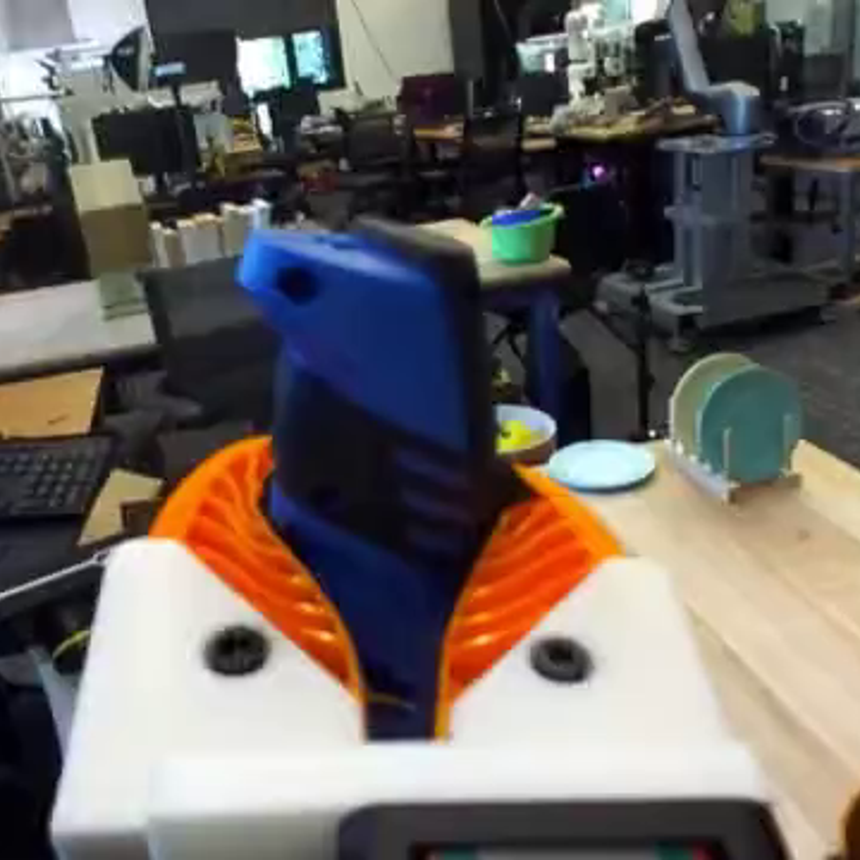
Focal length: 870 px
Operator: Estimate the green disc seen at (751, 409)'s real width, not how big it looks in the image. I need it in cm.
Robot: 10.5 cm
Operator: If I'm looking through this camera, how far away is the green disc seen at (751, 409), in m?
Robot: 0.858 m
